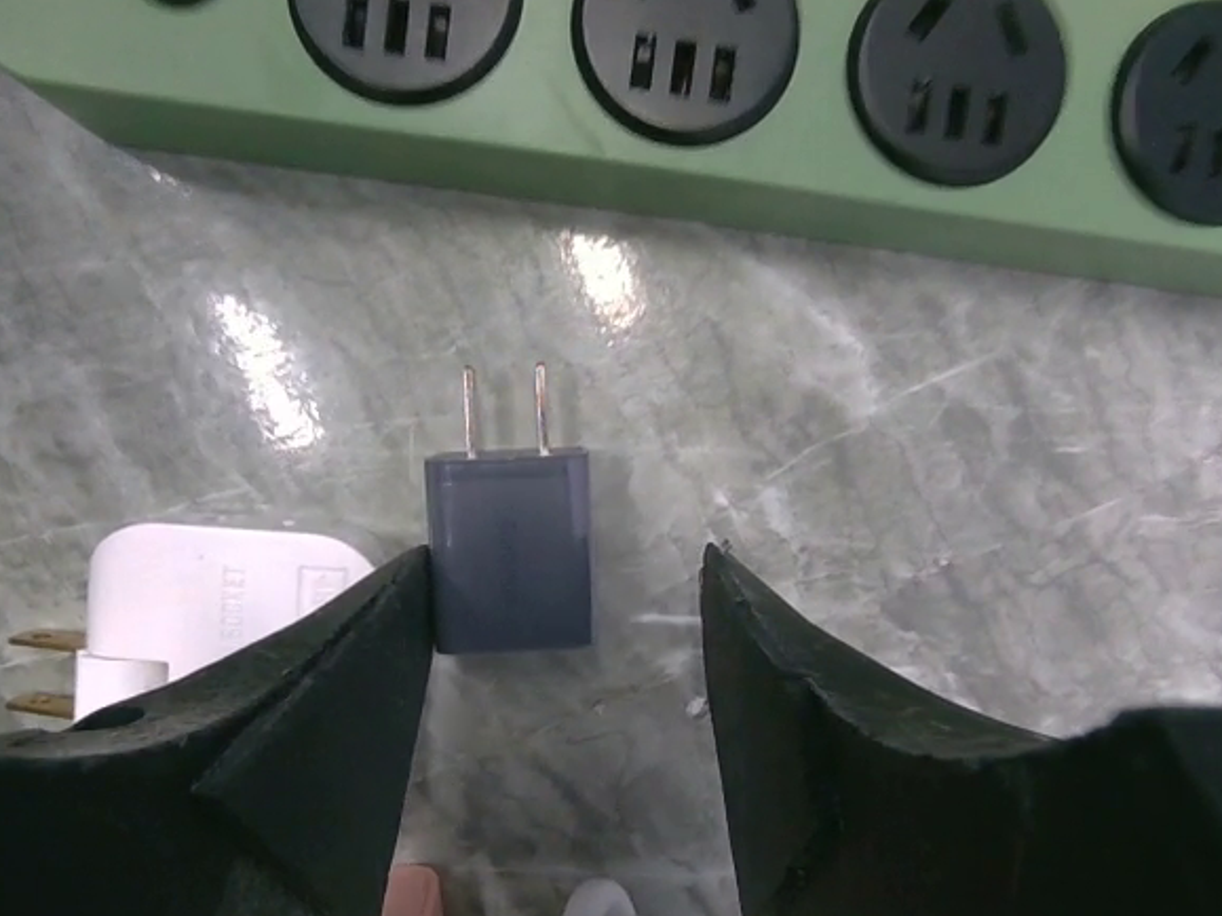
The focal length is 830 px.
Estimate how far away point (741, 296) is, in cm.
16.4
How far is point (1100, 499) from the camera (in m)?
0.170
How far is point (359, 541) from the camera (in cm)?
16.4
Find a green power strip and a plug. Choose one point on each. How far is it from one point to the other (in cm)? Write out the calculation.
Green power strip: at (214, 79), depth ~ 12.9 cm
Plug: at (509, 513), depth ~ 13.7 cm
Offset across the image ~ 8.3 cm
Depth offset = 13.7 - 12.9 = 0.8 cm
Distance = sqrt(offset across the image**2 + depth offset**2) = sqrt(8.3**2 + 0.8**2) = 8.3 cm
